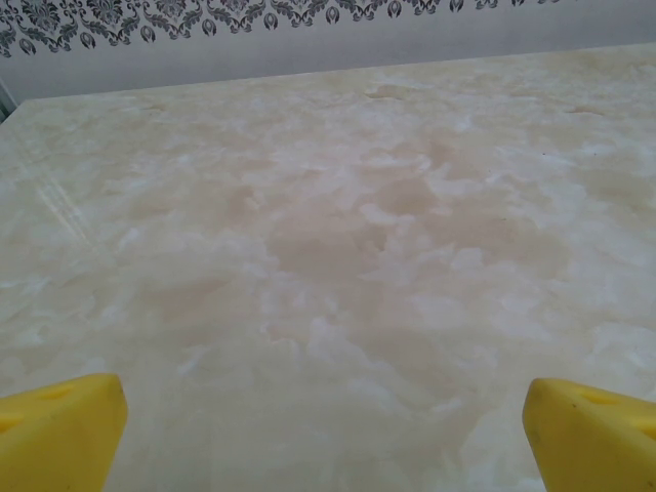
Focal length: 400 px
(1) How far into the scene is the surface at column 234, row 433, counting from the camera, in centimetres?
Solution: Maybe 16.9 cm.
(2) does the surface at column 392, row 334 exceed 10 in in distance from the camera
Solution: no
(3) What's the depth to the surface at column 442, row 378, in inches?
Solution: I'd say 7.0 in.
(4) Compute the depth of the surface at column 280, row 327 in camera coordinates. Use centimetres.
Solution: It's roughly 20.2 cm from the lens.
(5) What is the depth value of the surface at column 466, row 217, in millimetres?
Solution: The camera is 243 mm from the surface at column 466, row 217.
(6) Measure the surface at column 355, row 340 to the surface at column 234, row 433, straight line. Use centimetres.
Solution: Estimated: 6.7 cm.
